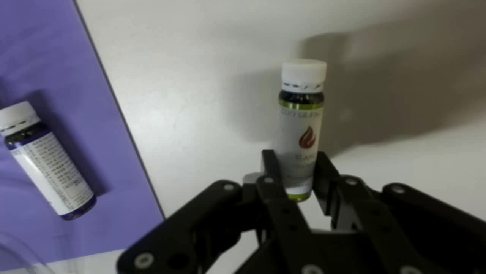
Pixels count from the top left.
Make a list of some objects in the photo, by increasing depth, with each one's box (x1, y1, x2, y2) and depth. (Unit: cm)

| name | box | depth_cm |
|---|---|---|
| purple mat | [0, 0, 162, 262] | 16.6 |
| clear plastic object | [0, 231, 55, 274] | 22.5 |

